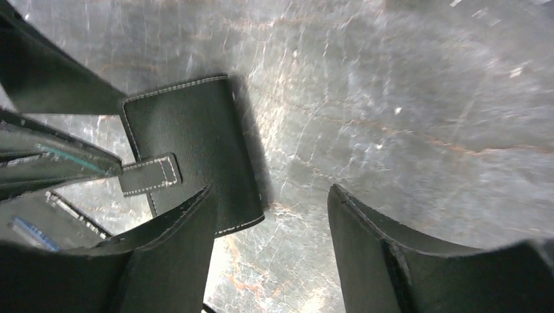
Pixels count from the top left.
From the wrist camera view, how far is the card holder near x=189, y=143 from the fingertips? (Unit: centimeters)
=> 6.6
